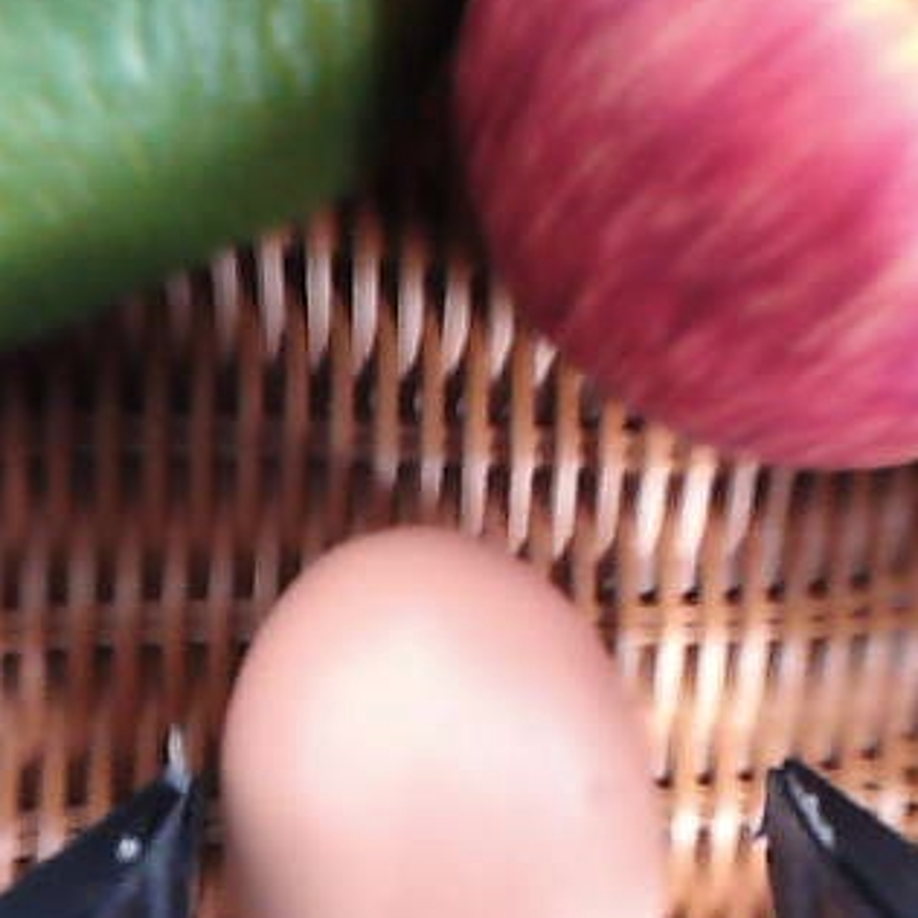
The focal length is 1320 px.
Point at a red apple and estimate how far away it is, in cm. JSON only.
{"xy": [887, 114], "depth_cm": 8.6}
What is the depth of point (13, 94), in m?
0.098
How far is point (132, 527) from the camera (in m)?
0.150
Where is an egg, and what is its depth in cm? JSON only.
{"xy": [437, 780], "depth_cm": 11.8}
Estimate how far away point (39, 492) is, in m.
0.150
